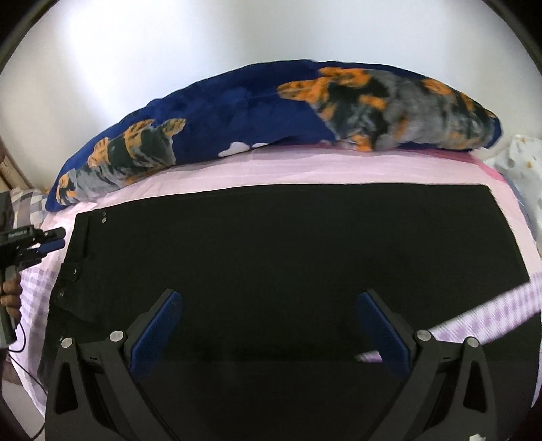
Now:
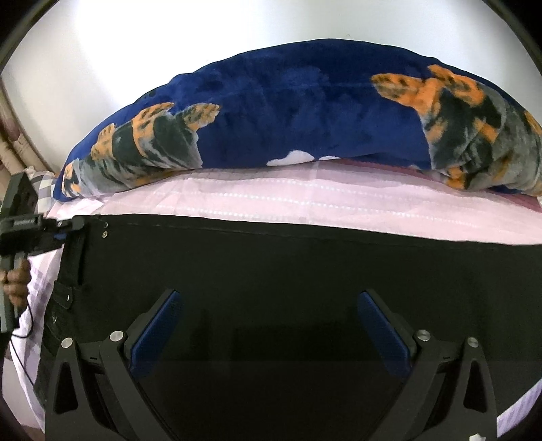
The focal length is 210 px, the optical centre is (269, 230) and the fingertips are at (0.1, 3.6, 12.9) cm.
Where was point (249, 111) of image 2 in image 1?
[204, 121]
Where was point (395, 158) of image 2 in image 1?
[306, 138]
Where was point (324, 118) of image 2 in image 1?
[249, 118]
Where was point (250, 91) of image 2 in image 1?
[204, 107]
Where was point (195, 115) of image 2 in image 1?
[170, 126]
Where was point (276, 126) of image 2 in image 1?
[220, 128]
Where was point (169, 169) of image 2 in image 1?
[152, 167]
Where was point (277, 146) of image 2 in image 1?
[223, 141]
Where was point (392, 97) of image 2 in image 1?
[291, 97]
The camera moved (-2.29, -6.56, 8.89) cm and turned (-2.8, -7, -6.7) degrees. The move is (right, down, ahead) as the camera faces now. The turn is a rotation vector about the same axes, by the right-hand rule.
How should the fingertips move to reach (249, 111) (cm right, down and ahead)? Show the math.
Same point in image 1: (204, 121)
Lens distortion: too large to triangulate
Estimated depth ~ 15.6 cm
Right of the camera ~ -1.7 cm
Down from the camera ~ -9.9 cm
From the fingertips = (right, down, depth) - fingertips = (-1.7, -9.9, 15.6) - (0.1, 3.6, 12.9) = (-1.8, -13.5, 2.7) cm
Between the fingers? no
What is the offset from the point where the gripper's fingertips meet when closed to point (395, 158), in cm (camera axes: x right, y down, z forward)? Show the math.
Same point in image 1: (306, 138)
Lens distortion: too large to triangulate
Estimated depth ~ 16.6 cm
Right of the camera ~ 12.0 cm
Down from the camera ~ -6.9 cm
From the fingertips = (right, down, depth) - fingertips = (12.0, -6.9, 16.6) - (0.1, 3.6, 12.9) = (11.9, -10.5, 3.7) cm
Between the fingers? no
